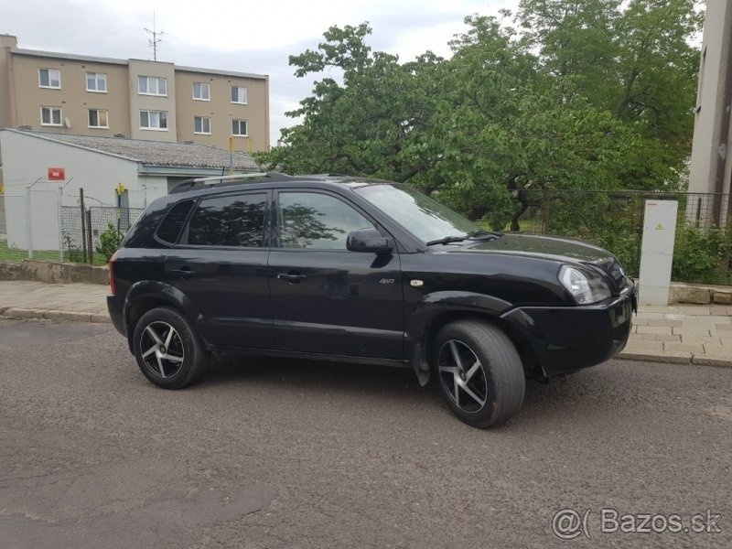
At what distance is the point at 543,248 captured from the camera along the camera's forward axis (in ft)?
15.7

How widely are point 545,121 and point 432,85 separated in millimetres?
2128

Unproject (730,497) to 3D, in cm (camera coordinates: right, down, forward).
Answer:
(196, 120, 340)

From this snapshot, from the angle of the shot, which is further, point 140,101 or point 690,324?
point 140,101

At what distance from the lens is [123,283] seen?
5.79 m

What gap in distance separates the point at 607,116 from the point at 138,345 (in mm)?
9687

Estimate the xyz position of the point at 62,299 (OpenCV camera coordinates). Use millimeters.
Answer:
(-5287, 439, 11023)

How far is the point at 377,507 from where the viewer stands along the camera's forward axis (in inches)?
134

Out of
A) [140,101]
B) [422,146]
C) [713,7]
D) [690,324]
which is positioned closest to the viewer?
[690,324]

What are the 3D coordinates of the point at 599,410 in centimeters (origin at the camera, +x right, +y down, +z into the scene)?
(177, 103, 479)

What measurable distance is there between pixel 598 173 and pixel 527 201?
1.61 m

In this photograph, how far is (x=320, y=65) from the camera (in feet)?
39.2

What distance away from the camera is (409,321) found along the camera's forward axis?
15.1ft

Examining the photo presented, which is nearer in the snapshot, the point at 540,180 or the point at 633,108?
the point at 540,180

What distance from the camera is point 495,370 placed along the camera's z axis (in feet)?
13.8

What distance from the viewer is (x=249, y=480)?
3762mm

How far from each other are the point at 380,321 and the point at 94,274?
9.75m

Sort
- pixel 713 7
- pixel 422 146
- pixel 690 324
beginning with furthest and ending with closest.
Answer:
1. pixel 713 7
2. pixel 422 146
3. pixel 690 324

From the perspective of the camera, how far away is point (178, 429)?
4656mm

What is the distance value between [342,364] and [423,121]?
6.67 m

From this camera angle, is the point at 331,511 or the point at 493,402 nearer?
the point at 331,511

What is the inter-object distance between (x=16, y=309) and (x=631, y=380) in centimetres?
922

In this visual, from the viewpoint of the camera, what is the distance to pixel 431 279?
450cm
